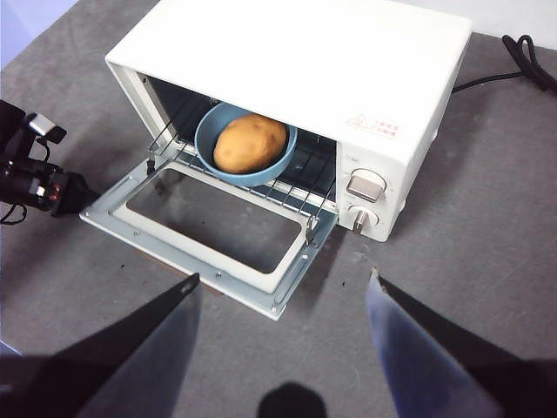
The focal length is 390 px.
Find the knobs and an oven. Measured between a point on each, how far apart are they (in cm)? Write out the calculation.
Knobs: at (365, 185), depth ≈ 38.6 cm
Oven: at (295, 104), depth ≈ 38.1 cm
Difference across the image ≈ 10.4 cm
Depth difference = 38.6 - 38.1 = 0.5 cm
Straight-line distance = √(difference across the image² + depth difference²) = √(10.4² + 0.5²) = 10.4 cm
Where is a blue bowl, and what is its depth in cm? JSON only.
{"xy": [248, 179], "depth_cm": 42.1}
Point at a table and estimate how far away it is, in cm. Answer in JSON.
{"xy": [486, 262], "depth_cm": 49.7}
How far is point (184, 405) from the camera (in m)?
0.45
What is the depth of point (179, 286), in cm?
11.4
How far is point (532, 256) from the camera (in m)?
0.49
